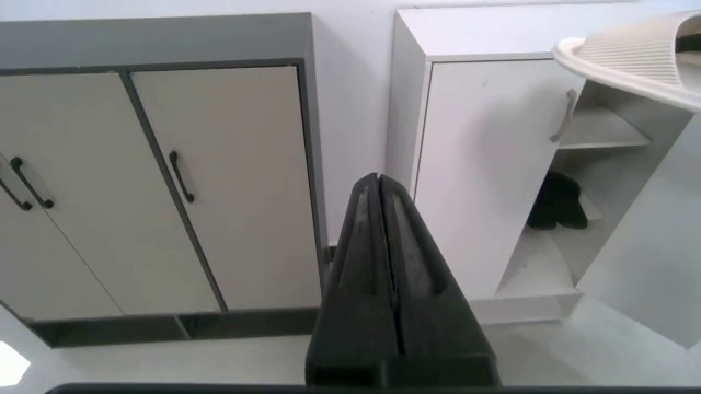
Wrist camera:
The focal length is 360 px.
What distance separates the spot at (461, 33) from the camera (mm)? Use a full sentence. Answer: From the lens, the spot at (461, 33) is about 573 mm away.
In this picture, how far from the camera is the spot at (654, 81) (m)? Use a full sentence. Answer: The spot at (654, 81) lies at roughly 0.271 m from the camera.
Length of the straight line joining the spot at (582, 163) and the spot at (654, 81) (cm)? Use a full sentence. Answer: The distance separating the spot at (582, 163) and the spot at (654, 81) is roughly 73.5 cm.
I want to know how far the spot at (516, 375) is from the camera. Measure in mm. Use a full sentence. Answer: Measured from the camera, the spot at (516, 375) is 942 mm away.
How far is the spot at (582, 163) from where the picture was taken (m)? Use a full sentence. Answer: From the viewpoint of this photo, the spot at (582, 163) is 0.911 m away.
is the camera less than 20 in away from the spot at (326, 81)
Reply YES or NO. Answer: NO.
